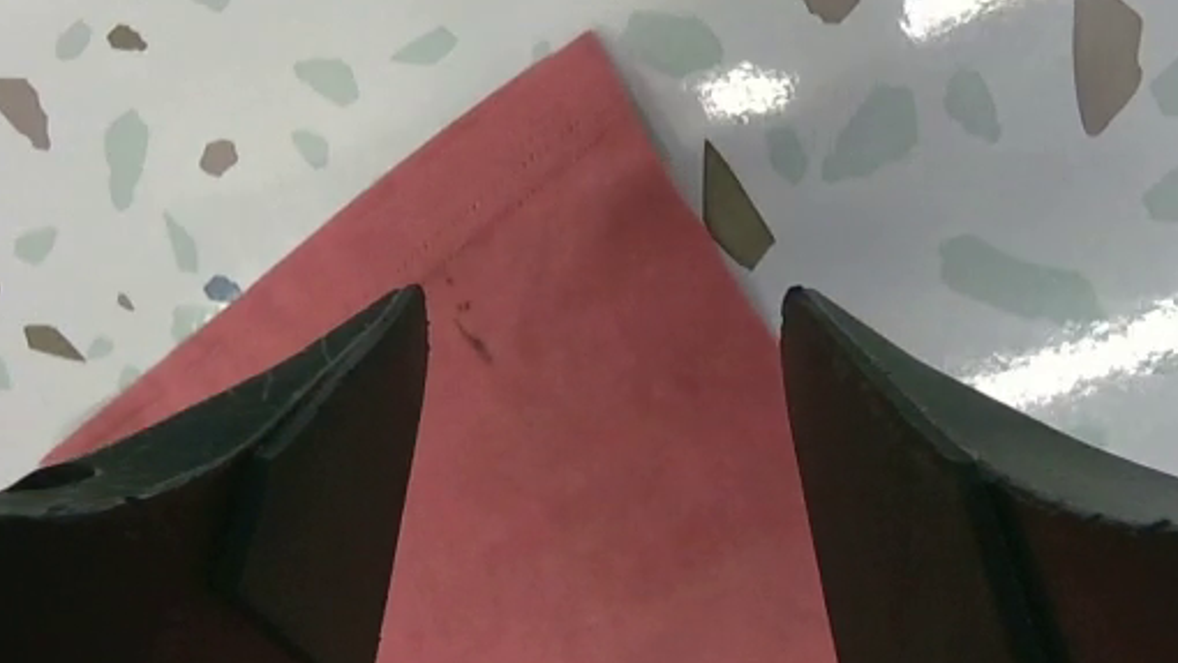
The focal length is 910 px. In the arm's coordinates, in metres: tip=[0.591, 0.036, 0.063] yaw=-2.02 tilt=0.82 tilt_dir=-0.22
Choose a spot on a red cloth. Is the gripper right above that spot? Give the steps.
Red cloth: pixel (604, 583)
Spot straight below the gripper: (651, 274)
Gap right in the image ≈ -0.012 m
Gap up in the image ≈ -0.072 m
Image right, in the arm's axes = (cos(yaw), sin(yaw)) = (cos(-2.02), sin(-2.02)) = (-0.434, -0.901)
Image up, in the arm's axes = (-sin(yaw), cos(yaw)) = (0.901, -0.434)
Move = gap right * image right + gap up * image up = -0.012 * (-0.434, -0.901) + (-0.072) * (0.901, -0.434) = (-0.060, 0.042) m
New position = tip + move = (0.591, 0.036) + (-0.060, 0.042) = (0.531, 0.078) m
Length of the move = sqrt((-0.060)^2 + 0.042^2) = 0.073 m
Lined up (within 0.02 m)? 0.073 >= 0.02, so no
